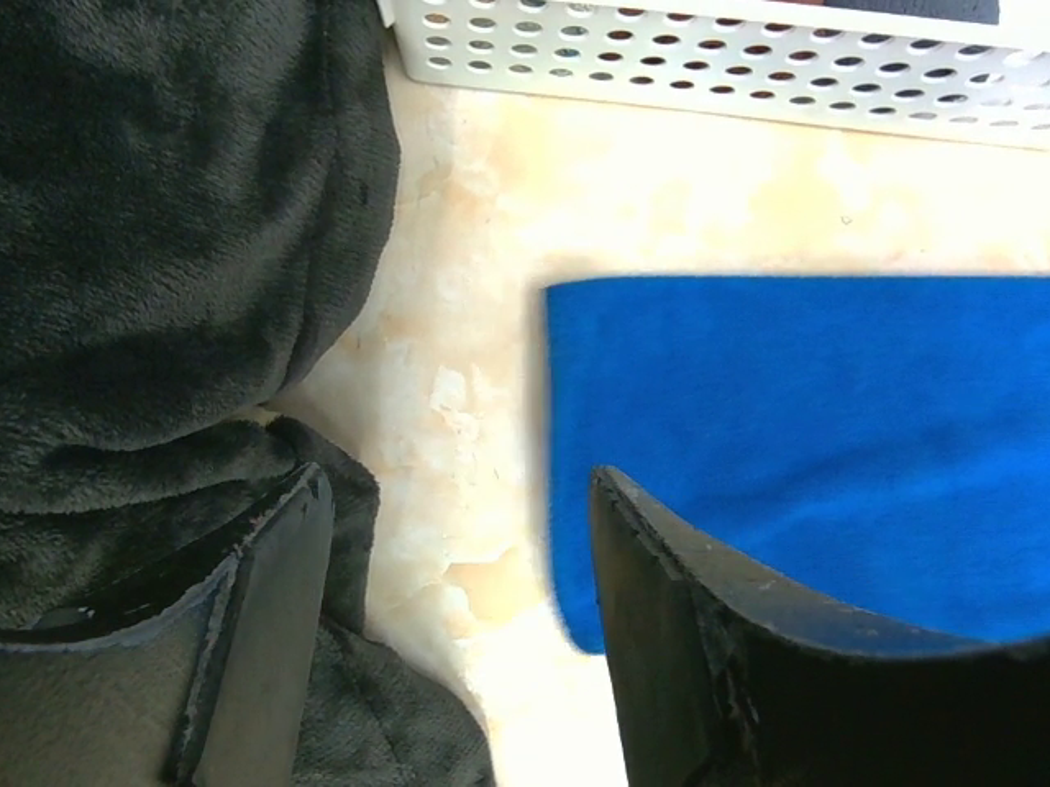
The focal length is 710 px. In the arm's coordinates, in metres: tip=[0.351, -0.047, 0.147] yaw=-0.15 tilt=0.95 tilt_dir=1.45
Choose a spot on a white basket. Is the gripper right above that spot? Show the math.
White basket: pixel (752, 58)
Spot straight below the gripper: (469, 470)
Offset right in the picture ≈ 0.094 m
Offset up in the picture ≈ 0.137 m
Picture right, in the arm's axes = (cos(yaw), sin(yaw)) = (cos(-0.15), sin(-0.15)) = (0.989, -0.149)
Picture up, in the arm's axes = (-sin(yaw), cos(yaw)) = (0.149, 0.989)
Move = offset right × picture right + offset up × picture up = 0.094 × (0.989, -0.149) + 0.137 × (0.149, 0.989) = (0.113, 0.121) m
Target = tip + move = (0.351, -0.047) + (0.113, 0.121) = (0.464, 0.074) m
Distance to move = √(0.113² + 0.121²) = 0.166 m
Lined up (within 0.02 m)? 0.166 ≥ 0.02, so no
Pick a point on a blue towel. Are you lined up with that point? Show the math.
Blue towel: pixel (878, 425)
Spot straight below the gripper: (469, 470)
Offset right in the picture ≈ 0.159 m
Offset up in the picture ≈ 0.018 m
Picture right, in the arm's axes = (cos(yaw), sin(yaw)) = (cos(-0.15), sin(-0.15)) = (0.989, -0.149)
Picture up, in the arm's axes = (-sin(yaw), cos(yaw)) = (0.149, 0.989)
Move = offset right × picture right + offset up × picture up = 0.159 × (0.989, -0.149) + 0.018 × (0.149, 0.989) = (0.160, -0.006) m
Target = tip + move = (0.351, -0.047) + (0.160, -0.006) = (0.511, -0.053) m
Distance to move = √(0.160² + (-0.006)²) = 0.160 m
Lined up (within 0.02 m)? 0.160 ≥ 0.02, so no
